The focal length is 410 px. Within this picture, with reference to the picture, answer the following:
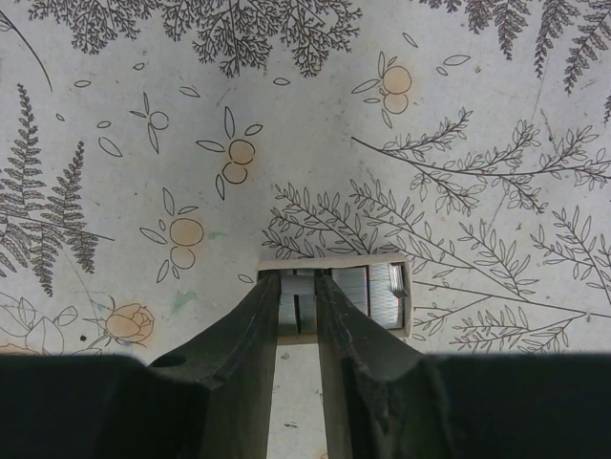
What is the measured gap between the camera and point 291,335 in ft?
0.526

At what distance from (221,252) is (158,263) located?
0.025 meters

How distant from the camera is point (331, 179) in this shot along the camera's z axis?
0.153 meters

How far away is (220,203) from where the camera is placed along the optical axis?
154 millimetres

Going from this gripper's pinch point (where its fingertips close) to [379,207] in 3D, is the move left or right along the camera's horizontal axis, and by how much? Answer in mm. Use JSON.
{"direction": "right", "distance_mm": 31}

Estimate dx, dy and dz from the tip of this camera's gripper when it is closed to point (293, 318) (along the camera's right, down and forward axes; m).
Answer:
(-0.001, 0.014, 0.010)

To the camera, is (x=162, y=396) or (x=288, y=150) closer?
(x=162, y=396)

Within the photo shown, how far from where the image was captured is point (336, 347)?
0.085m

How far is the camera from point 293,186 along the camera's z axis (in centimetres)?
15.4

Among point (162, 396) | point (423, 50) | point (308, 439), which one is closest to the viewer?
point (162, 396)

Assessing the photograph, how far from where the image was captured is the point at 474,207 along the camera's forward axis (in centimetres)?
15.7

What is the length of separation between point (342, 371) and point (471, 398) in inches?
1.63

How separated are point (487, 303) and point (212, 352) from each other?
12.4 centimetres

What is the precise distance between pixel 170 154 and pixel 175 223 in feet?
0.084

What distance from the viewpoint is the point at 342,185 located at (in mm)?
154

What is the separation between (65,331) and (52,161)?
6.7cm

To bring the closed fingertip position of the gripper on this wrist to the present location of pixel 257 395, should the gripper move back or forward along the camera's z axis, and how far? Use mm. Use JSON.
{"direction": "back", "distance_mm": 62}

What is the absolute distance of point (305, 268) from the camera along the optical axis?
0.157m

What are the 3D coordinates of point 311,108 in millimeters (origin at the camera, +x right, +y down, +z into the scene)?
(2, -43, 149)

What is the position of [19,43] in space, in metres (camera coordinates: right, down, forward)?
(-0.100, -0.065, 0.142)

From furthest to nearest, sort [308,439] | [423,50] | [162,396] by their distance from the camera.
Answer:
[308,439], [423,50], [162,396]

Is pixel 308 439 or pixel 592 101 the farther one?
pixel 308 439

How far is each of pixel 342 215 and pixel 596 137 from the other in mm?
98

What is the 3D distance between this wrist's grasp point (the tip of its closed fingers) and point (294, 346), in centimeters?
3.1

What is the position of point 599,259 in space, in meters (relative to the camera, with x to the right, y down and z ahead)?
(0.115, 0.012, 0.161)

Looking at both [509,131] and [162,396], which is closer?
[162,396]

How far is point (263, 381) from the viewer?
102 millimetres
